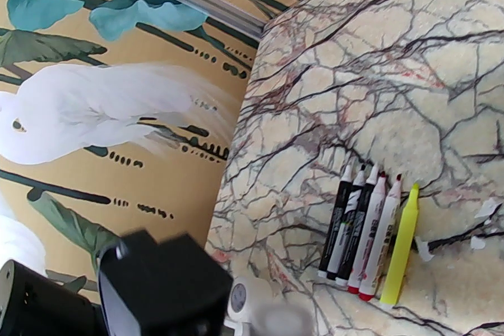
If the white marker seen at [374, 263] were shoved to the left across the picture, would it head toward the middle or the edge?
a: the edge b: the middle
b
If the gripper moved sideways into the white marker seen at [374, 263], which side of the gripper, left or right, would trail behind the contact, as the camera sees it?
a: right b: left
b
